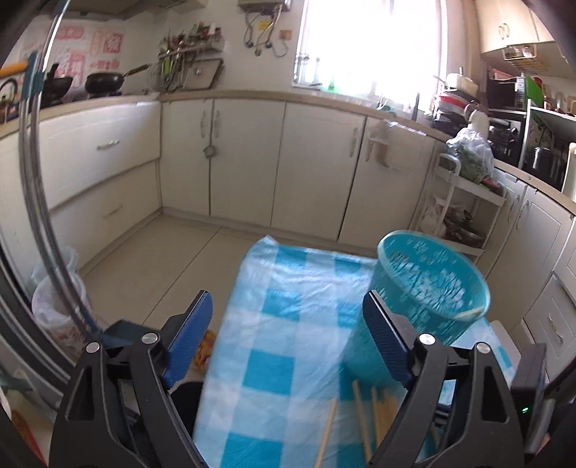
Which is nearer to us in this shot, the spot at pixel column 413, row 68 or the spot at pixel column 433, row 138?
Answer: the spot at pixel column 433, row 138
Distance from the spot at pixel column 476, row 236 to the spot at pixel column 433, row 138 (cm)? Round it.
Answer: approx. 50 centimeters
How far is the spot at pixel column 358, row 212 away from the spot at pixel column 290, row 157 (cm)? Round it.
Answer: approx. 43 centimeters
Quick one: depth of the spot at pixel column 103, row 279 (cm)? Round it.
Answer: approx. 75 centimeters
